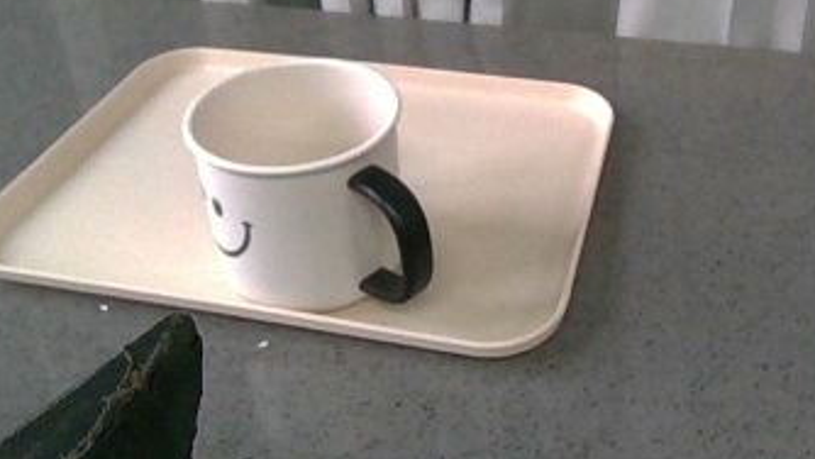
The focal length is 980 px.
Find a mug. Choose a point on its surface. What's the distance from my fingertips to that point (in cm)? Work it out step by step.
Where the fingertips would meet: at (601, 347), depth ~ 10.0 cm
Mug: at (294, 140), depth ~ 46.5 cm
Ahead = object depth - fingertip depth = 46.5 - 10.0 = 36.5 cm
Right of the fingertips ~ -11.8 cm
Down from the fingertips ~ -1.7 cm
Total distance = sqrt(ahead**2 + right**2 + down**2) = sqrt(36.5**2 + (-11.8)**2 + (-1.7)**2) = 38.4 cm
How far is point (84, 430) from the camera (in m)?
0.08
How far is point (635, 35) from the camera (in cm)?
67.4
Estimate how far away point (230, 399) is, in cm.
40.1
